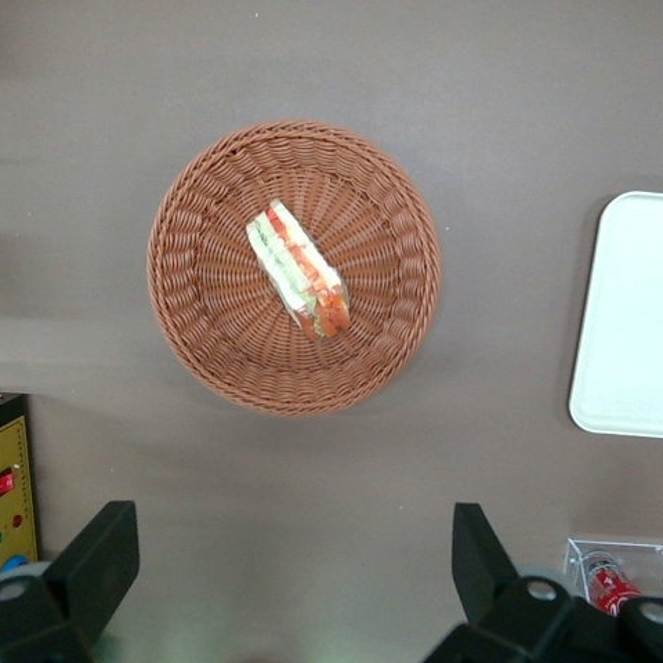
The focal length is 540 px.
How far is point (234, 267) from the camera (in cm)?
58.0
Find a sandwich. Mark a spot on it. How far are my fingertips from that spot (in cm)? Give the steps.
Where the fingertips would meet: at (299, 510), depth: about 16.3 cm
Sandwich: at (297, 270), depth: about 47.8 cm
Ahead = object depth - fingertip depth = 47.8 - 16.3 = 31.5 cm
Right of the fingertips: about -2.5 cm
Down from the fingertips: about -11.4 cm
Straight-line distance = sqrt(ahead^2 + right^2 + down^2) = sqrt(31.5^2 + (-2.5)^2 + (-11.4)^2) = 33.6 cm
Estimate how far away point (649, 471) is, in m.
0.62
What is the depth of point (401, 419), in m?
0.62
